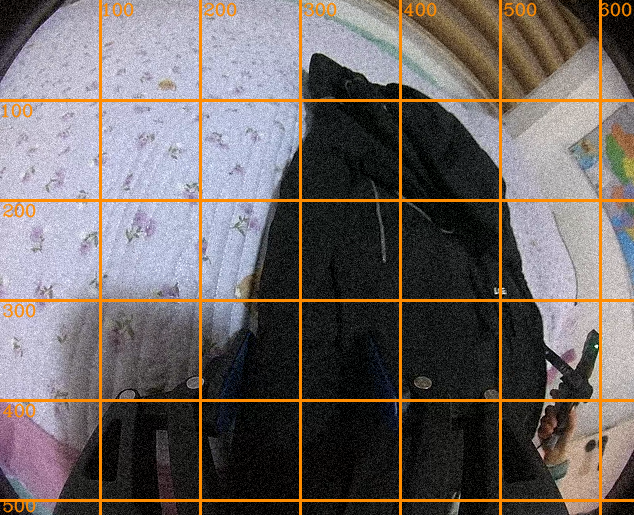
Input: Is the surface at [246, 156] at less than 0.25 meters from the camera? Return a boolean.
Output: True
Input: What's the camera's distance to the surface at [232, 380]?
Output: 0.076 meters from the camera.
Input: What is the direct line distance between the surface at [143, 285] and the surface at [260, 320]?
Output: Around 0.058 meters.
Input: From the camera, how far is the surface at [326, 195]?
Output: The surface at [326, 195] sits about 0.153 meters away.
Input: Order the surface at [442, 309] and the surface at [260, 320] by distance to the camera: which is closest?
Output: The surface at [260, 320] is the nearer one.
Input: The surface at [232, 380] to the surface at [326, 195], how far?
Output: roughly 0.121 meters
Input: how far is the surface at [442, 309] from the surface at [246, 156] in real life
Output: It's about 0.183 meters.
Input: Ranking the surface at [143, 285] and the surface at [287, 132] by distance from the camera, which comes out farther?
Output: The surface at [287, 132] is the more distant one.
